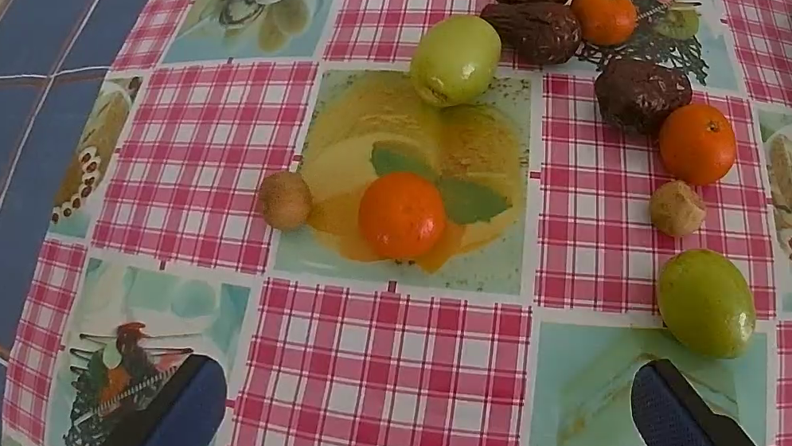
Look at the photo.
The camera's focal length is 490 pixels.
1. Comparing the small brown fruit located at (286, 199) with the green fruit located at (705, 300), which is smaller in real life?
the small brown fruit
2. Moving the small brown fruit located at (286, 199) horizontally to reach the green fruit located at (705, 300): right or left?
right
3. Is the width of the orange located at (400, 206) greater than 2.2 centimetres? Write 1 for yes and 0 for no.
1
4. Versus the green fruit located at (705, 300), is the orange located at (400, 206) further right or further left in the image?
left
5. For moving the small brown fruit located at (286, 199) to the green fruit located at (705, 300), state the direction in the image: up or down.
down
6. From what you can see on screen, is the orange located at (400, 206) up or down from the green fruit located at (705, 300)?
up
